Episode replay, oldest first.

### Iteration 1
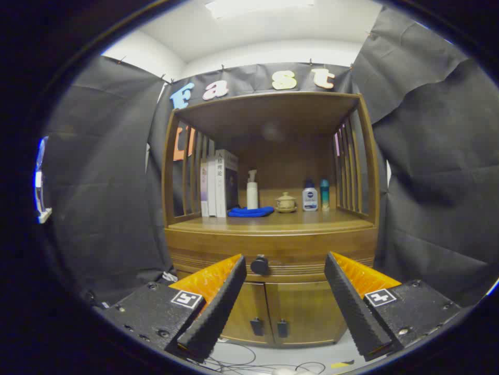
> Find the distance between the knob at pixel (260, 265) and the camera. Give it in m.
0.305 m
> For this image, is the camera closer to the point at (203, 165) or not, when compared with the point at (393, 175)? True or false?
True
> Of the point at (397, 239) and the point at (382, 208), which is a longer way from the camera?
The point at (382, 208)
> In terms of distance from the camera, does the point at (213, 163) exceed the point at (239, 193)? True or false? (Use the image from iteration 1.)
False

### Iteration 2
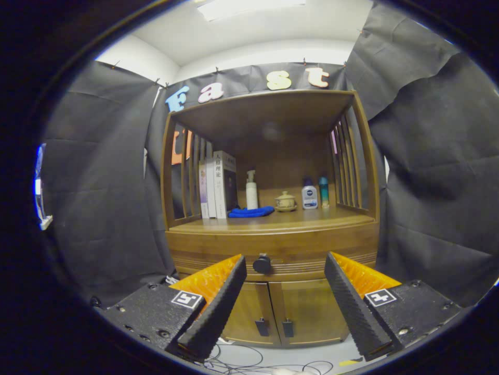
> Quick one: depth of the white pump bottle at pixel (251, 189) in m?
0.667 m
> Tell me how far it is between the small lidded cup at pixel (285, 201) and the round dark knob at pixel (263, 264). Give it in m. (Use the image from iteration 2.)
0.345 m
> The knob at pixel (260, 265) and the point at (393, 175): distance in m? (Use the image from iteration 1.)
0.965 m
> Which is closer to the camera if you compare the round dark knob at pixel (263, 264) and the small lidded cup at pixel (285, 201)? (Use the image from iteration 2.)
The round dark knob
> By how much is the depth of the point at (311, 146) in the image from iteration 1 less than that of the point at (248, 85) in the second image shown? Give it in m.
0.443 m
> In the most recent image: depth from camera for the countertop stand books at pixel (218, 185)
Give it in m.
0.581 m
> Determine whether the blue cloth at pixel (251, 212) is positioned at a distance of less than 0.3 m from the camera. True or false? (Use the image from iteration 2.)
False
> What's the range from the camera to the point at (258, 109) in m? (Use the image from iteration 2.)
0.458 m
